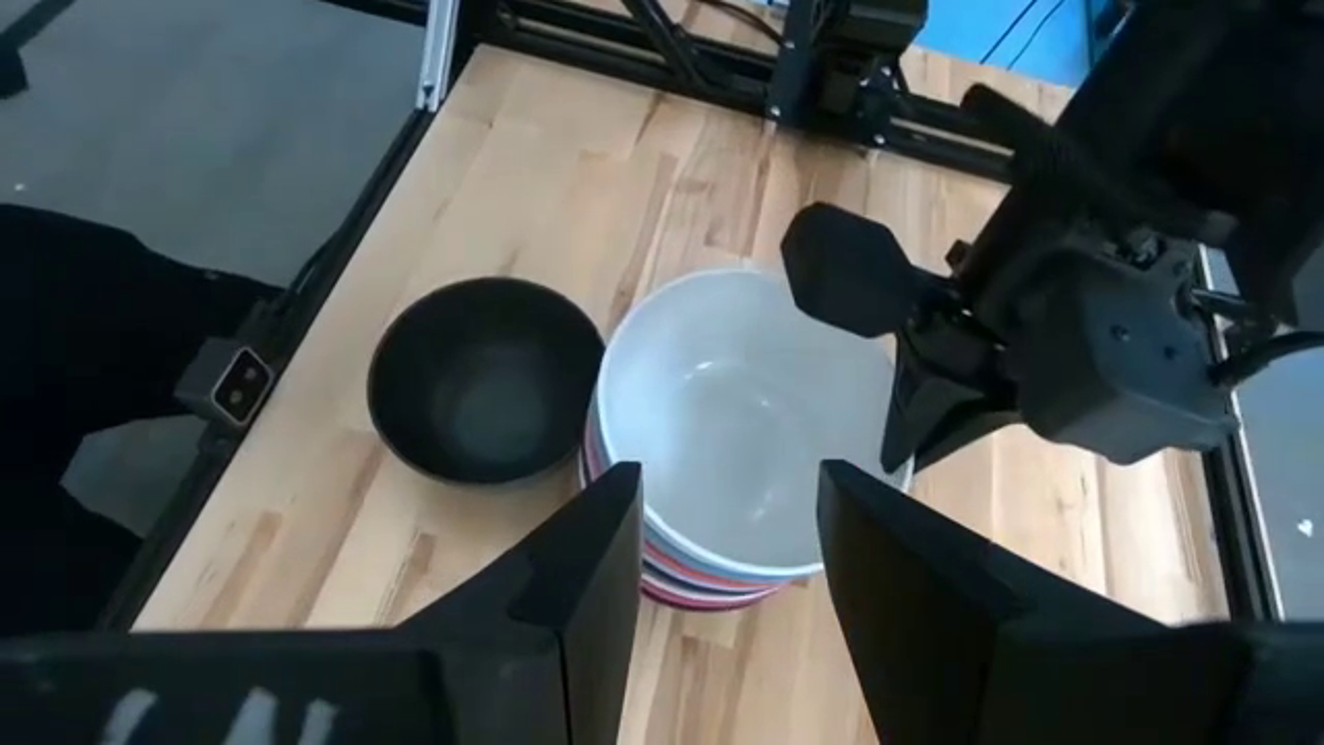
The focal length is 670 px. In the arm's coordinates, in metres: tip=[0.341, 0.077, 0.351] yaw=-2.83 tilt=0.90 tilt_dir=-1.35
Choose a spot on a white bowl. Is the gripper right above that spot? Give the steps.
White bowl: pixel (723, 423)
Going straight down, the gripper lands at: (621, 697)
Offset right in the image ≈ 0.042 m
Offset up in the image ≈ 0.125 m
Image right, in the arm's axes = (cos(yaw), sin(yaw)) = (cos(-2.83), sin(-2.83)) = (-0.952, -0.307)
Image up, in the arm's axes = (-sin(yaw), cos(yaw)) = (0.307, -0.952)
Move = offset right × image right + offset up × image up = 0.042 × (-0.952, -0.307) + 0.125 × (0.307, -0.952) = (-0.002, -0.132) m
Goal = tip + move = (0.341, 0.077) + (-0.002, -0.132) = (0.339, -0.055) m
Distance to move = √((-0.002)² + (-0.132)²) = 0.132 m
Lined up (within 0.02 m)? 0.132 ≥ 0.02, so no
